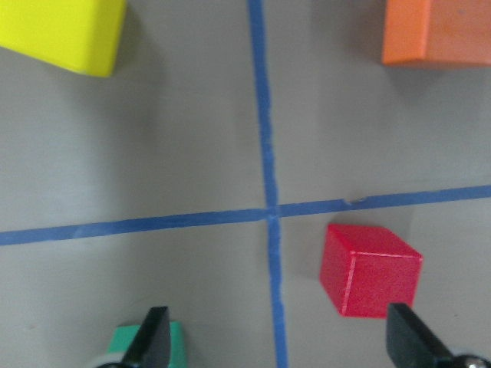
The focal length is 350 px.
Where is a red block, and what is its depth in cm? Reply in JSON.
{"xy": [370, 268], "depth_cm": 25.0}
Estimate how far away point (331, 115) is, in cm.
27.8
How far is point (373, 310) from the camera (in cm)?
25.8
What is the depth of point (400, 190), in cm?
29.9
